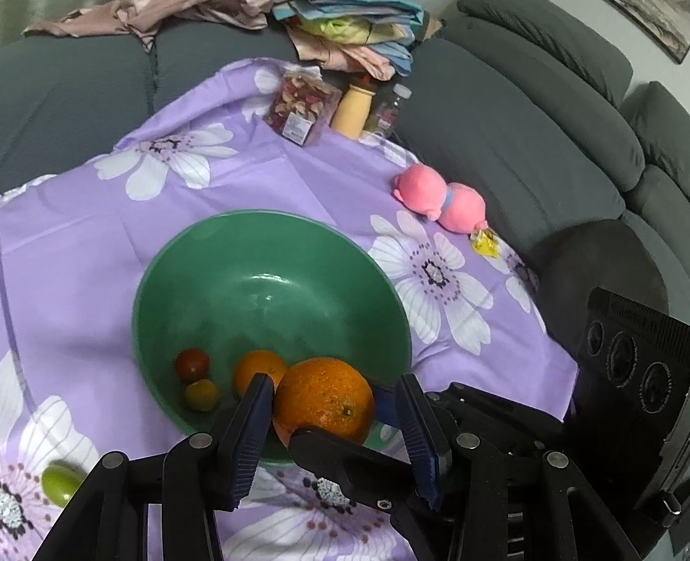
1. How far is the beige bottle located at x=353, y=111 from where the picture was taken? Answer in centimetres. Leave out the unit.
59.4
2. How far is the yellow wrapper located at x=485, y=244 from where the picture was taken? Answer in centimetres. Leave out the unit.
58.6
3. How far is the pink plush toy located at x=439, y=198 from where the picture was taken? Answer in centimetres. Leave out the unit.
50.7
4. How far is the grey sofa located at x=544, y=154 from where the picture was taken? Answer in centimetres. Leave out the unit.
56.5
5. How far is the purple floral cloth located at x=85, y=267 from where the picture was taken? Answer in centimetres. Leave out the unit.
23.5
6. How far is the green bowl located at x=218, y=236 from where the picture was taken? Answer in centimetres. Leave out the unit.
24.8
